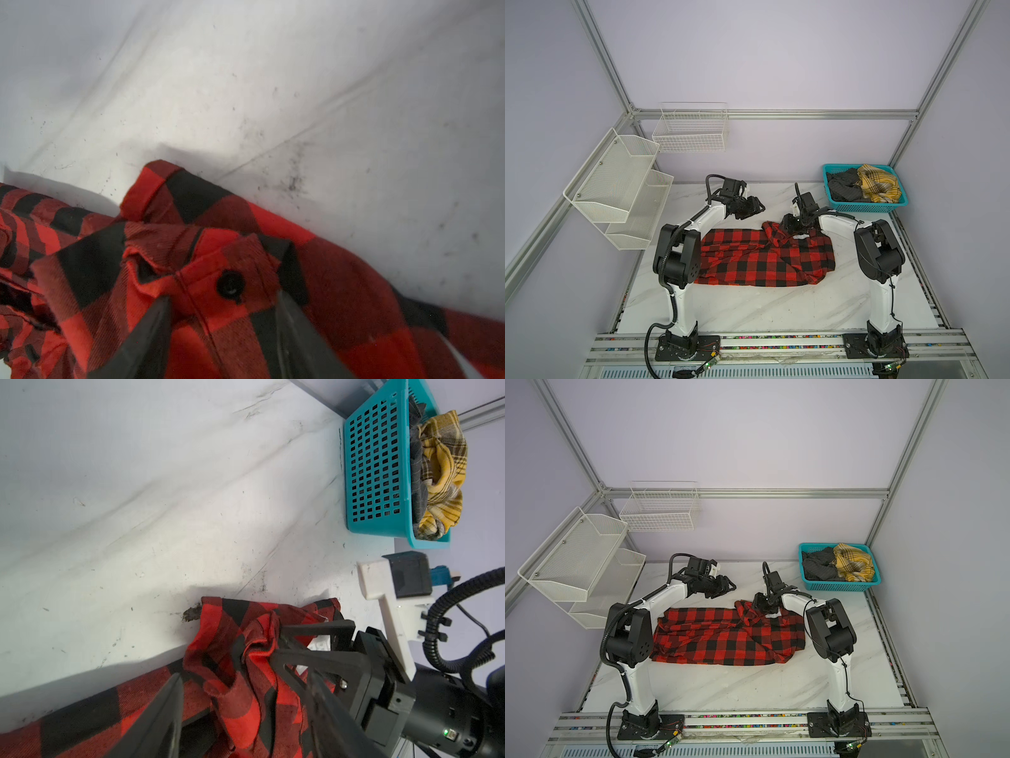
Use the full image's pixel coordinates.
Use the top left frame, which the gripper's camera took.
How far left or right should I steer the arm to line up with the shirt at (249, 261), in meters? The left-right offset of the shirt at (249, 261) with respect to the end effector is 0.014 meters to the right.
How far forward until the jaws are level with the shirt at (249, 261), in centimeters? For the fingertips to be even with the shirt at (249, 261), the arm must advance 0.8 centimeters.
